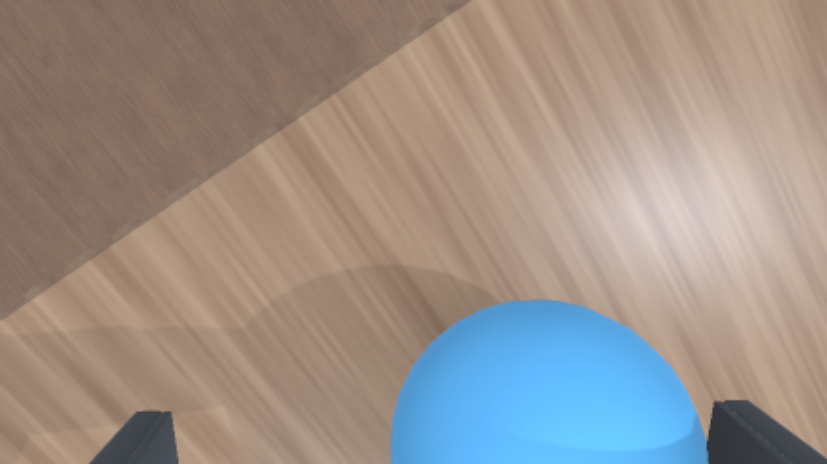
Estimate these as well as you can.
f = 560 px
Before approaching the point at column 352, row 200, the arm must first move 1.8 cm to the left and 3.9 cm up.
The side-to-side move that centers the gripper on the ball is 1.4 cm to the right.
The point at column 450, row 106 is located 7.2 cm from the end effector's fingertips.
The point at column 320, row 376 is positioned to the gripper's left.
Measured along the approach axis, the fingertips are short of the point at column 352, row 200 by 3.5 cm.
